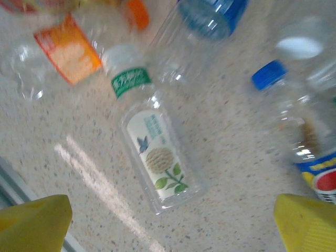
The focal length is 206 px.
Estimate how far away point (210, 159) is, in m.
0.230
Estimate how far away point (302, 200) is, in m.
0.080
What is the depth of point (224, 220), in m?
0.225
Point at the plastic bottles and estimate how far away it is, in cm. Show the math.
Pixel: (160, 167)
Edge pixels: (113, 47), (182, 202)
Apparent size = sqrt((182 - 113)^2 + (202 - 47)^2) = 170 px
True size ≈ 15.8 cm
Depth = focal length * true size / apparent size = 206 * 15.8 / 170 = 19.1 cm
